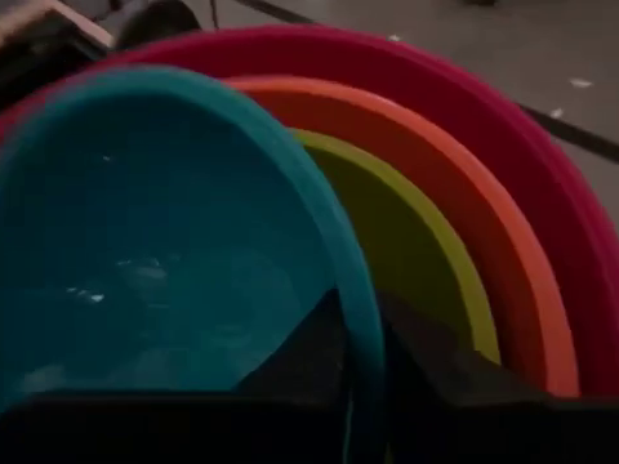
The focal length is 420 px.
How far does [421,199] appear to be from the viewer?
0.14m

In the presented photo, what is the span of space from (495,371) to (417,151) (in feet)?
0.33

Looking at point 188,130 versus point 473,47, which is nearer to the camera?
point 188,130

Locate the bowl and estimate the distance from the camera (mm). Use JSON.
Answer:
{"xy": [210, 290], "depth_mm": 142}

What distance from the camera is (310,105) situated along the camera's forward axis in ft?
0.57

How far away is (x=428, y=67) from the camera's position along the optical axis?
0.16 metres

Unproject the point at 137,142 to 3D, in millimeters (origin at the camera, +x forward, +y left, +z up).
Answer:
(132, 54, 28)

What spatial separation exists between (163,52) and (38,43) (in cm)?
30.2

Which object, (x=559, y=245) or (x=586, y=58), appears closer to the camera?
(x=559, y=245)

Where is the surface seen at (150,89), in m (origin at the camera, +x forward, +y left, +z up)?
(0.115, 0.044, 0.039)

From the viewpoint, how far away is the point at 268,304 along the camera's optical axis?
0.13 metres

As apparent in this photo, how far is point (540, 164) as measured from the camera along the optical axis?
0.429 feet

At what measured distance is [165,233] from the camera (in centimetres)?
14.6

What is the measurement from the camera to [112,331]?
0.15m

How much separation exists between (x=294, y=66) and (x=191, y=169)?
0.269 feet

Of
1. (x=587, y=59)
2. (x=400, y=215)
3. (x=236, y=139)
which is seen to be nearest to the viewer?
(x=236, y=139)

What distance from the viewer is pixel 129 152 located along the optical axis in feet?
0.44

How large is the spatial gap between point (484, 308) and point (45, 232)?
14.7 centimetres
